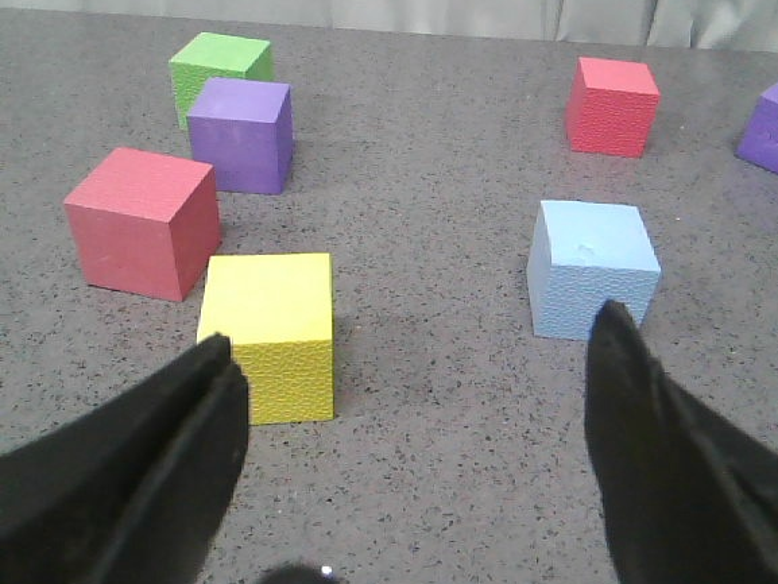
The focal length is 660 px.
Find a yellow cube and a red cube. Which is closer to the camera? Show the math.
Yellow cube: pixel (264, 301), depth ≈ 31.6 cm
Red cube: pixel (142, 215), depth ≈ 35.8 cm
Comparison: 31.6 < 35.8
Closer: yellow cube
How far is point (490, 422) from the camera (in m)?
0.345
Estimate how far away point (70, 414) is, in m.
0.329
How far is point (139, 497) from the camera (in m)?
0.078
